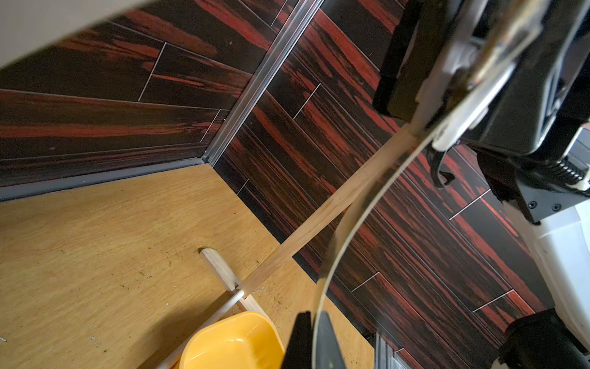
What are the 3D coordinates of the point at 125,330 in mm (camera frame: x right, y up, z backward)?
(-228, -185, -317)

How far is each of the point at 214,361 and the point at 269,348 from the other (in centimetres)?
8.6

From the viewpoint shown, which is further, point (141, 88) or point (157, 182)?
point (157, 182)

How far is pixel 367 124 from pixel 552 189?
1.336 ft

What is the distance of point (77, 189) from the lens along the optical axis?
0.40m

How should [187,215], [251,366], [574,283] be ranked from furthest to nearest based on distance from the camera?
[187,215] → [251,366] → [574,283]

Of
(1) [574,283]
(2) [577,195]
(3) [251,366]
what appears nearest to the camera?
(2) [577,195]

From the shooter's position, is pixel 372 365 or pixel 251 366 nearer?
pixel 251 366

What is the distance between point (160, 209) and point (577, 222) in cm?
59.0

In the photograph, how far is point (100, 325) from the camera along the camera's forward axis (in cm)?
30.5

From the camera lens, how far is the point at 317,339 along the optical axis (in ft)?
0.22

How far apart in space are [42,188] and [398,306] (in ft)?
2.59

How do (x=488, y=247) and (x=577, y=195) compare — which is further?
(x=488, y=247)

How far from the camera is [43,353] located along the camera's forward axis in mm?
262

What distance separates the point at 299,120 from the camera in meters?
0.60

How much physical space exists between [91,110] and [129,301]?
27.0 centimetres

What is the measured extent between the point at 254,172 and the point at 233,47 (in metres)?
0.31

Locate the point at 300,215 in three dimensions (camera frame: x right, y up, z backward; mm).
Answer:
(18, -85, -664)

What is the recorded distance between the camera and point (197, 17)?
37.4 centimetres

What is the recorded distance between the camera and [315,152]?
0.61 metres

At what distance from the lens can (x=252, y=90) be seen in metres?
0.61

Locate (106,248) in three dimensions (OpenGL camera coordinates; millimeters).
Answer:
(-291, -94, -369)

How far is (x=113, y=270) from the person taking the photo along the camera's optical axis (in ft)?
1.16
